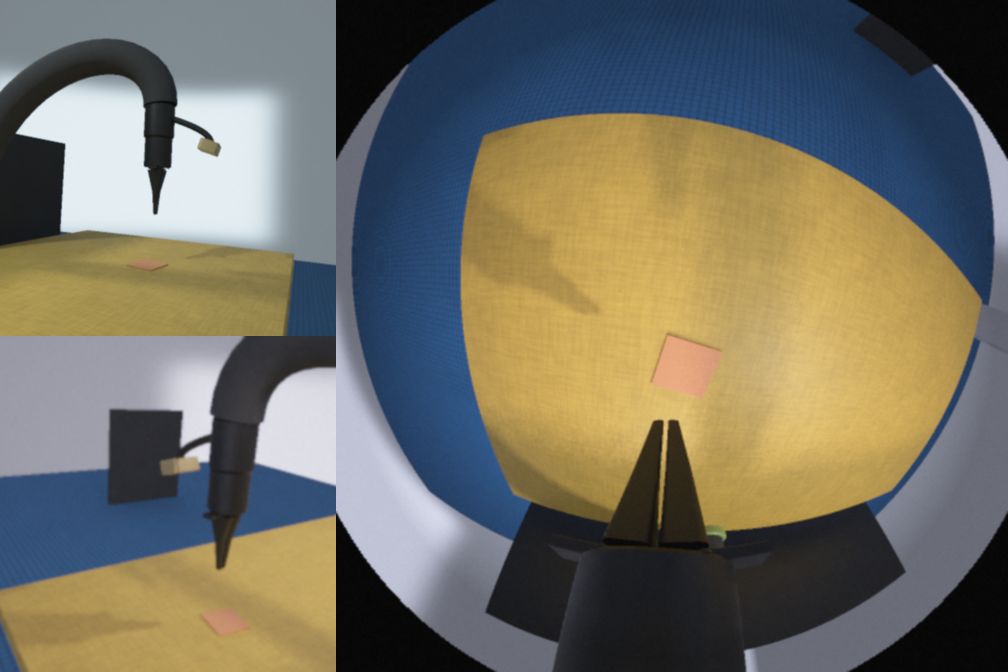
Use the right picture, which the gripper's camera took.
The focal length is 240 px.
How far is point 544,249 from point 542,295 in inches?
1.87

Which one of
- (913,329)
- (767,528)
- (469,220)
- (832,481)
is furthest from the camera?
(767,528)

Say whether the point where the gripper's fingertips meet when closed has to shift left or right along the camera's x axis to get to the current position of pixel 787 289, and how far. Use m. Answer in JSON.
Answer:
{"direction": "right", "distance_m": 0.124}

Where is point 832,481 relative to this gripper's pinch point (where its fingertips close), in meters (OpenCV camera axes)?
(0.329, 0.235, 0.184)

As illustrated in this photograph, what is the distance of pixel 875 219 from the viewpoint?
19.2 centimetres

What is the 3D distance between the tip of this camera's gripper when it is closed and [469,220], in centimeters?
32.0

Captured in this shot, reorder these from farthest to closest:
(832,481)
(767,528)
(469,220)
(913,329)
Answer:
(767,528), (832,481), (913,329), (469,220)

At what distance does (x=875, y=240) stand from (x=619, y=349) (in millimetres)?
341

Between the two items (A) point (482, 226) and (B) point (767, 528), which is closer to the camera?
(A) point (482, 226)

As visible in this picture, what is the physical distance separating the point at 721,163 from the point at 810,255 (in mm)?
131

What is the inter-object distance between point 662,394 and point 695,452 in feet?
0.34

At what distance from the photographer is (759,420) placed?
0.28 m

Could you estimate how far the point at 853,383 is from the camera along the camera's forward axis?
0.26m

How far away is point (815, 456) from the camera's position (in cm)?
30.5

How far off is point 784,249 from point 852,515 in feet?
2.93

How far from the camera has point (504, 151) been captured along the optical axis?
6.52 inches

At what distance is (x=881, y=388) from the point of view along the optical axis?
268mm

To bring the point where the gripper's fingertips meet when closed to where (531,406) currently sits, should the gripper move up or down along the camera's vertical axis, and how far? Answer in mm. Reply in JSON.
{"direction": "down", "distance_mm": 38}

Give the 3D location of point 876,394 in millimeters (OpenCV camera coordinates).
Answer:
(330, 94, 271)

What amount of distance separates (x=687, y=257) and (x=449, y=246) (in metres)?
1.72

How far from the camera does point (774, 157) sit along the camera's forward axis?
0.18 metres

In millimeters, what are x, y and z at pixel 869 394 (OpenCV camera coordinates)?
(309, 91, 270)

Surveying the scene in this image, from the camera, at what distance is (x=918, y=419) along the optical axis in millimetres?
305

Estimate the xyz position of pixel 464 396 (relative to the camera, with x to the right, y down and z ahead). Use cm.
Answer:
(-163.3, 47.8, 130.9)

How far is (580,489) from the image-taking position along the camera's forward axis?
1.067ft
